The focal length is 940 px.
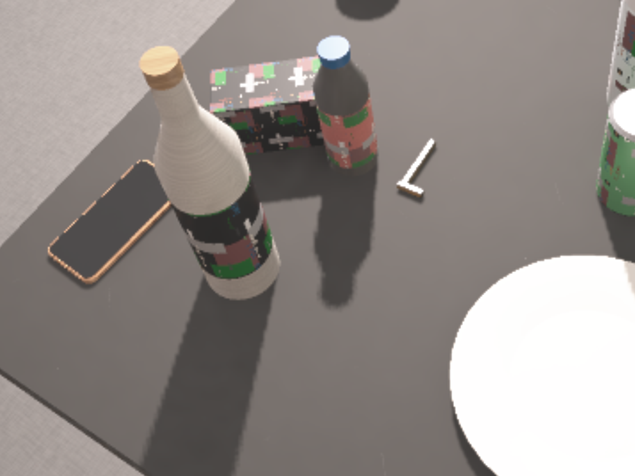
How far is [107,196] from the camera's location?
39.99 inches

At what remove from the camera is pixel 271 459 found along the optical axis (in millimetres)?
836

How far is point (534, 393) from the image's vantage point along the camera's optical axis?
0.829 m

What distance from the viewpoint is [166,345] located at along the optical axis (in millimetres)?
914

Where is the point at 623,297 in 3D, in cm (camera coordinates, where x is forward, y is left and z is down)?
(86.0, -28.1, 5.5)

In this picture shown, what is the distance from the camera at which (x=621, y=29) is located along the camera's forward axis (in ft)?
2.945

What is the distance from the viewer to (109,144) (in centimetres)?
106.7

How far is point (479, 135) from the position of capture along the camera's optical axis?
0.998 metres

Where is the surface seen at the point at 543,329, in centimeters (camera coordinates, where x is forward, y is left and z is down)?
(86.1, -20.7, 8.4)

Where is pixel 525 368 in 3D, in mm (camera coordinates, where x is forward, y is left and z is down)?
(843, -186, 117)

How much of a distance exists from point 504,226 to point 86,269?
42.7 cm

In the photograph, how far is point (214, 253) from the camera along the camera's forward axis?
858 mm

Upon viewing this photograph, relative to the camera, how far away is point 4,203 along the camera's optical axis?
6.432ft
